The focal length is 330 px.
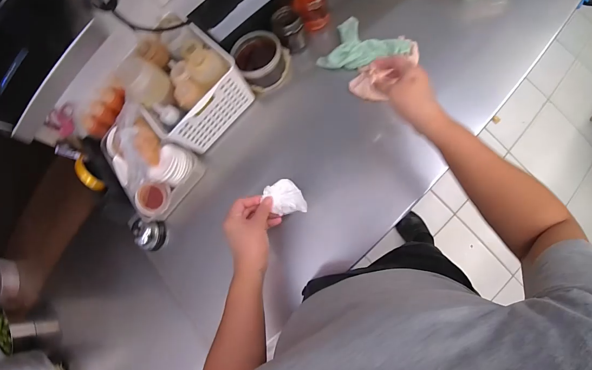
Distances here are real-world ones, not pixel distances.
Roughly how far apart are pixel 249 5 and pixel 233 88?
28.1 centimetres

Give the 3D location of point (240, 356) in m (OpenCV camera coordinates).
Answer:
(-0.074, 0.216, 0.377)

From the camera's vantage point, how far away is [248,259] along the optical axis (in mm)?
450

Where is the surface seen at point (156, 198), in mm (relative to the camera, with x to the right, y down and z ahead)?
(-259, 26, 578)

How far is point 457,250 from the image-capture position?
1.28 meters

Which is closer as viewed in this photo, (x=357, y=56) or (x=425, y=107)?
(x=425, y=107)

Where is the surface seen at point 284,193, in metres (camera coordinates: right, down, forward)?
(-0.017, 0.013, 0.521)

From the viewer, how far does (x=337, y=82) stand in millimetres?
684

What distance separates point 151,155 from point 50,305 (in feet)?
2.33

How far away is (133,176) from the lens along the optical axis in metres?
0.59

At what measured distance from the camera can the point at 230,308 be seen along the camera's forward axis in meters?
0.43

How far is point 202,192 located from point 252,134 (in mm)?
163

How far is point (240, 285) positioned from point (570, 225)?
42.7cm

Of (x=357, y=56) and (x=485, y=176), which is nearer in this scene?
(x=485, y=176)

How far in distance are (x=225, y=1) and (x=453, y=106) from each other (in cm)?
64.5

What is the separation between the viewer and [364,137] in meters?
0.66

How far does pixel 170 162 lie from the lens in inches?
23.71

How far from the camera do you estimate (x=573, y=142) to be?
1.22 meters

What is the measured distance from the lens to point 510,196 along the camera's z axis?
13.22 inches

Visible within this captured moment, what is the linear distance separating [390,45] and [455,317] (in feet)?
1.83

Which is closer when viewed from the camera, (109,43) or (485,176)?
(485,176)
